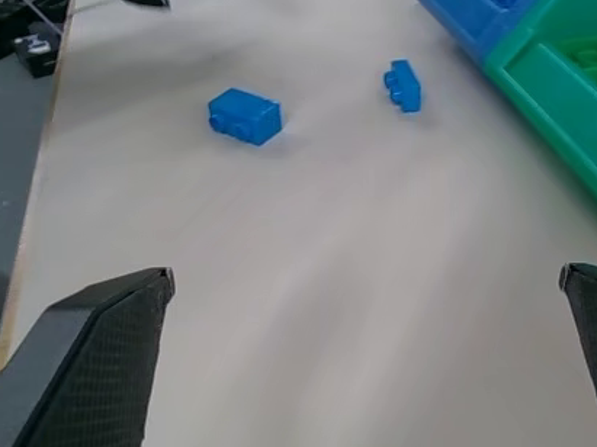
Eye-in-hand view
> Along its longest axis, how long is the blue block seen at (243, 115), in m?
around 0.036 m
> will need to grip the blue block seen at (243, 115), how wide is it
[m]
Looks like 0.023 m.
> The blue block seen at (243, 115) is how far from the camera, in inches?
10.8 in or so.
